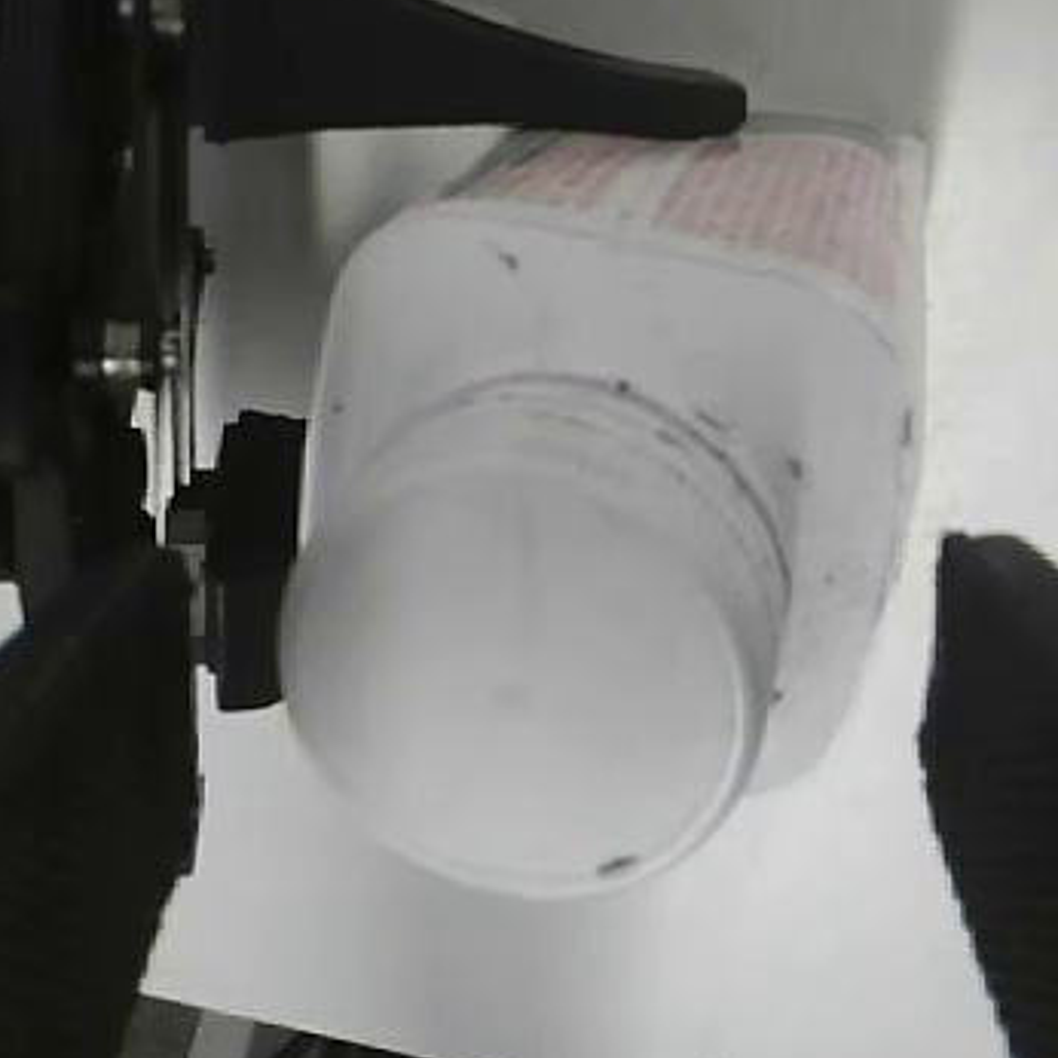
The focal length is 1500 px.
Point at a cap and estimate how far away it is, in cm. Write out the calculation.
Location: (527, 683)
Edge pixels: (480, 884), (580, 383)
Apparent size = sqrt((580 - 480)^2 + (884 - 383)^2) = 511 px
Real size: about 3.8 cm
Depth = focal length * real size / apparent size = 1500 * 3.8 / 511 = 11.2 cm
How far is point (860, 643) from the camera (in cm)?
13.0
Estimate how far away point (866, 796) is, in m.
0.270
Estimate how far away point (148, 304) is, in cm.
15.6
